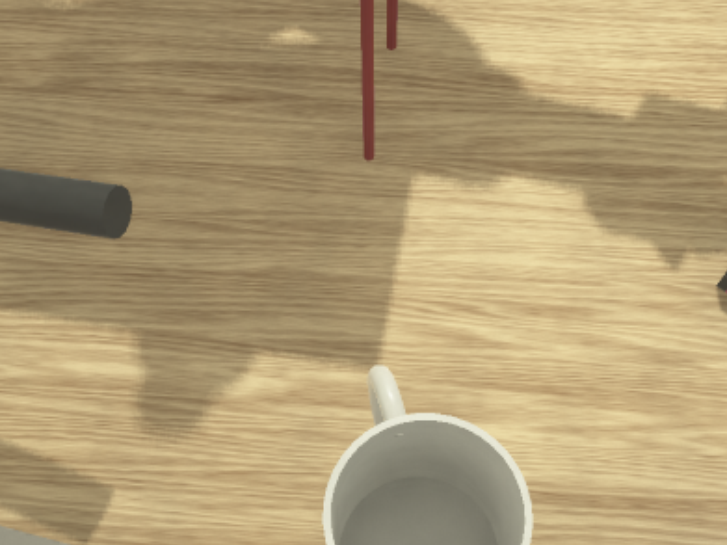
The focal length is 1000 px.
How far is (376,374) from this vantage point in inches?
17.13

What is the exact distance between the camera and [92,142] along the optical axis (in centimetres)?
58.1

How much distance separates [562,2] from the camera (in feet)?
2.042

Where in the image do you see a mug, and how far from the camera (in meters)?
(424, 523), 0.479 meters

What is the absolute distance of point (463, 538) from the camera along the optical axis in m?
0.476

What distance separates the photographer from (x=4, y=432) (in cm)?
50.6
